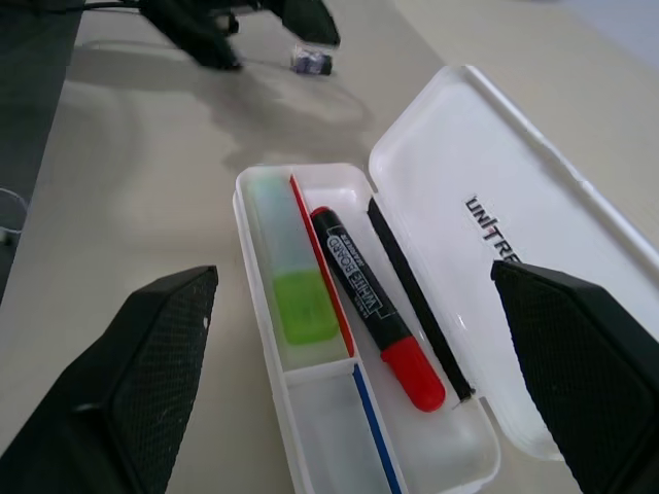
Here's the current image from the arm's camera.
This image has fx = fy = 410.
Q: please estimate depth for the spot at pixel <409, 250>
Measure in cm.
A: around 22.0 cm
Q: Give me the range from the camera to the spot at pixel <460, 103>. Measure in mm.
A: around 213 mm
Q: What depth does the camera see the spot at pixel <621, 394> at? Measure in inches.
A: around 2.4 in
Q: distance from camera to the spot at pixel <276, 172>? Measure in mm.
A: around 246 mm
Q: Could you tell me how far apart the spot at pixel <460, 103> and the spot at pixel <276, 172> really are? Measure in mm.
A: around 111 mm
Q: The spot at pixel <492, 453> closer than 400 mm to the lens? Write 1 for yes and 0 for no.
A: 1
